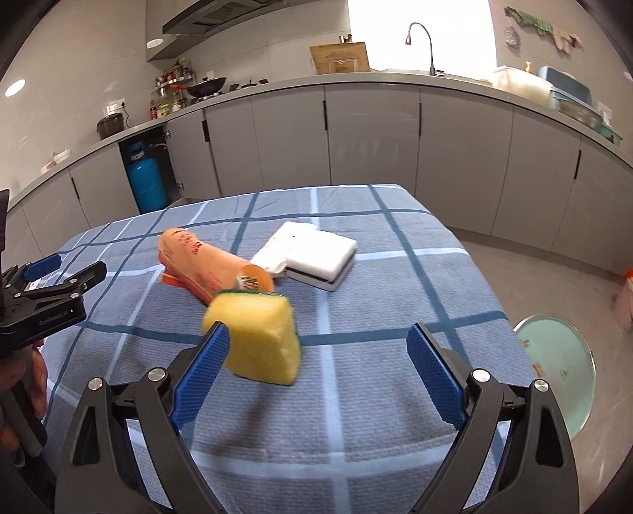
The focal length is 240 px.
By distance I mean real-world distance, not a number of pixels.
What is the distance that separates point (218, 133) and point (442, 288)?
5.017ft

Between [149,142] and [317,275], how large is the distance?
2023 mm

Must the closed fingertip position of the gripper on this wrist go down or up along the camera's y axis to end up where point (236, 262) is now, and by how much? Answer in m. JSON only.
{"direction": "up", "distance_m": 0.034}

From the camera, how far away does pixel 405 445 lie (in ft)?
0.369

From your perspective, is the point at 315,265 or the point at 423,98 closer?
the point at 315,265

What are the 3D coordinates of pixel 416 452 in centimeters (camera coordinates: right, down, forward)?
(6.2, 12.0, 10.6)

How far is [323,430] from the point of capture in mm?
129

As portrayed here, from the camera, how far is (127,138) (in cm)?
112.9

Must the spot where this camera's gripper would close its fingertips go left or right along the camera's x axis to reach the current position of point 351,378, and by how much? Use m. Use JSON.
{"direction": "right", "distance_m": 0.024}

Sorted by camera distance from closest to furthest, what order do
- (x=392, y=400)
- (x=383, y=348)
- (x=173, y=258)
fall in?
1. (x=392, y=400)
2. (x=383, y=348)
3. (x=173, y=258)

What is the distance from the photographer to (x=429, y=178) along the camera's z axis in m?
0.987

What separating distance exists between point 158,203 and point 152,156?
39.2 cm

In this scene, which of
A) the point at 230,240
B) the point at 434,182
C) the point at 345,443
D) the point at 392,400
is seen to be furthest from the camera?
the point at 434,182

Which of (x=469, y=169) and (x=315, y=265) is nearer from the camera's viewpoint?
(x=315, y=265)

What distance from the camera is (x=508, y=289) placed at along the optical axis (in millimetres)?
813

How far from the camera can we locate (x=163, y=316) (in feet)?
0.709

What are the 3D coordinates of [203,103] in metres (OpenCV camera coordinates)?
(-0.710, -0.976, 1.170)

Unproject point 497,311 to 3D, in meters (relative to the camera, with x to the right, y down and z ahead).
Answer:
(0.173, 0.050, 0.184)

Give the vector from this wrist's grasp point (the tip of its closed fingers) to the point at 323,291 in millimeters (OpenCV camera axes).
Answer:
(5, -6, 106)

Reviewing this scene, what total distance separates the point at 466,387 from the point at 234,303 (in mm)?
123

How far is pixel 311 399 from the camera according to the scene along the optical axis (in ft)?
0.492

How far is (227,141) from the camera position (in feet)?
4.245

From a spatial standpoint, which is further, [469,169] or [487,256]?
[487,256]

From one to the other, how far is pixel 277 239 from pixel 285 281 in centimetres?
5.6

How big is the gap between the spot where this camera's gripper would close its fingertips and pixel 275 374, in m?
0.053

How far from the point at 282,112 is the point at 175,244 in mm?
1116

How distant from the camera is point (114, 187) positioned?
1.139m
